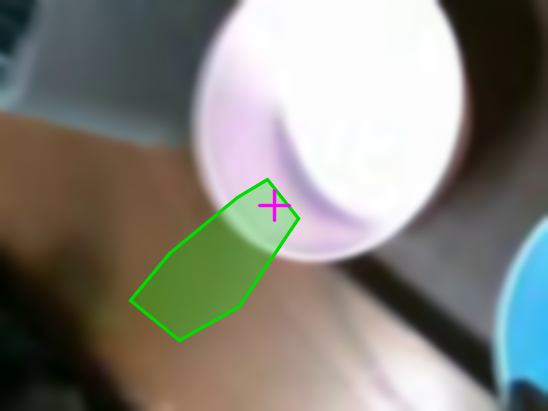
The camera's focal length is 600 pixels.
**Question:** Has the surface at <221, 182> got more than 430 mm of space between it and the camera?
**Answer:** No

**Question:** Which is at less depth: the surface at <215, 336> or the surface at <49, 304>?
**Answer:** surface at <215, 336>

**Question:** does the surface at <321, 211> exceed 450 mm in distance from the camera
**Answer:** No

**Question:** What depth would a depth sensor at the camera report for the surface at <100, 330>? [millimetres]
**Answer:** 378

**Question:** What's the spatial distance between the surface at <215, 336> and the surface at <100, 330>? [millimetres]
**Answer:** 95

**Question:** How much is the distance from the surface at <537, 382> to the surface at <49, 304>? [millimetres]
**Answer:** 320

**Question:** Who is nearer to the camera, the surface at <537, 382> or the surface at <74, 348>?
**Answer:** surface at <537, 382>

